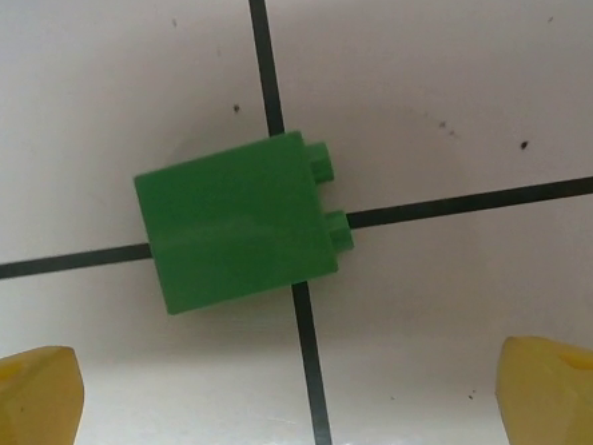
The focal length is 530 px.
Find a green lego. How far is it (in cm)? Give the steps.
Location: (238, 225)
Edge pixels: (151, 246), (318, 200)
Apparent size = √((318 − 151)² + (246 − 200)²) = 173 px
Physical size ≈ 3.8 cm
Distance = focal length × physical size ÷ apparent size = 530 × 3.8 ÷ 173 = 11.6 cm
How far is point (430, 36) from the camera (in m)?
0.13
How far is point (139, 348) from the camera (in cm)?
12.9
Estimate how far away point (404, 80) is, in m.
0.13
